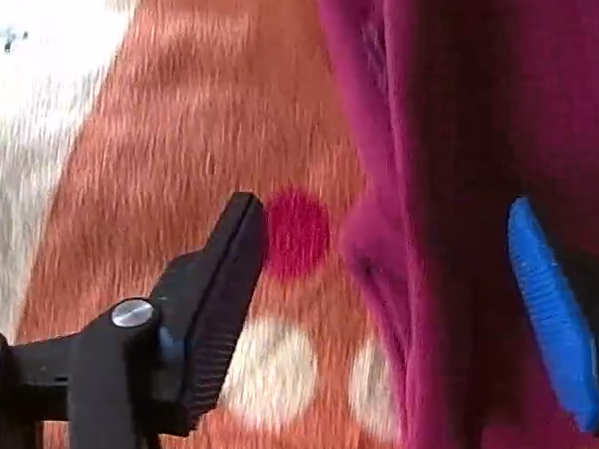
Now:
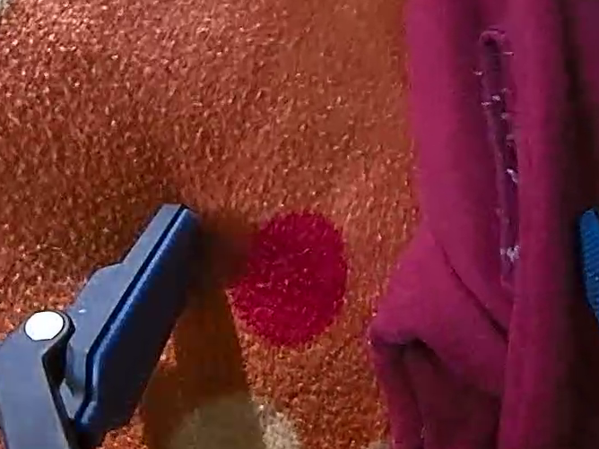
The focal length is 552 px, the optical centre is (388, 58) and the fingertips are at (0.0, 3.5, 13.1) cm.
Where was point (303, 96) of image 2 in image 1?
[272, 116]
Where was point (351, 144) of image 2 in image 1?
[314, 135]
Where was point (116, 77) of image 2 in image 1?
[150, 150]
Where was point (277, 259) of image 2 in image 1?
[279, 221]
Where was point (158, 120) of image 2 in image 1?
[182, 164]
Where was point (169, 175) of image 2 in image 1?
[195, 193]
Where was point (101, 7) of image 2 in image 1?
[132, 114]
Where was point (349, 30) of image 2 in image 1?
[292, 65]
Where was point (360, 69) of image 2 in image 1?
[307, 87]
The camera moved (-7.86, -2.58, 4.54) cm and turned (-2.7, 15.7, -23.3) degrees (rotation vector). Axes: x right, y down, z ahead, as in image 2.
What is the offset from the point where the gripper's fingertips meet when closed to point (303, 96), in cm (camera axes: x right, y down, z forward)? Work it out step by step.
Same point in image 1: (272, 116)
Lens distortion: small
With the camera's turn undone = (272, 116) rotated by (2.7, -15.7, 23.3) degrees = (94, 7)
Shift in x = 94 − 303 = -209 px
Pixels from centre = 94 − 388 = -294 px
Depth = (focal length × move right − pixels from centre × move ahead) / shift = (552 × (-7.86) − (-294) × 4.54) / (-209) = (-4338.72 − (-1334.76)) / (-209) = -3003.96 / (-209) = 14.4 cm
Right of the camera = (x − centre x) × depth / focal length = (303 − 388) × 14.4 / 552 = -2.2 cm
Down from the camera = (y − centre y) × depth / focal length = (96 − 58) × 14.4 / 552 = 1.0 cm
From the fingertips = (right, down, depth) − fingertips = (-2.2, 1.0, 14.4) − (0.0, 3.5, 13.1) = (-2.2, -2.5, 1.3) cm
Would the fingertips close on that exact spot? no
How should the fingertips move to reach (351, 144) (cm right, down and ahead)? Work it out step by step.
Same point in image 1: (314, 135)
Lens distortion: small
With the camera's turn undone = (314, 135) rotated by (2.7, -15.7, 23.3) degrees = (133, 44)
Shift in x = 133 − 351 = -218 px
Pixels from centre = 133 − 388 = -255 px
Depth = (focal length × move right − pixels from centre × move ahead) / shift = (552 × (-7.86) − (-255) × 4.54) / (-218) = (-4338.72 − (-1157.7)) / (-218) = -3181.02 / (-218) = 14.6 cm
Right of the camera = (x − centre x) × depth / focal length = (351 − 388) × 14.6 / 552 = -1.0 cm
Down from the camera = (y − centre y) × depth / focal length = (144 − 58) × 14.6 / 552 = 2.3 cm
From the fingertips = (right, down, depth) − fingertips = (-1.0, 2.3, 14.6) − (0.0, 3.5, 13.1) = (-1.0, -1.2, 1.5) cm
Would the fingertips close on that exact spot? no
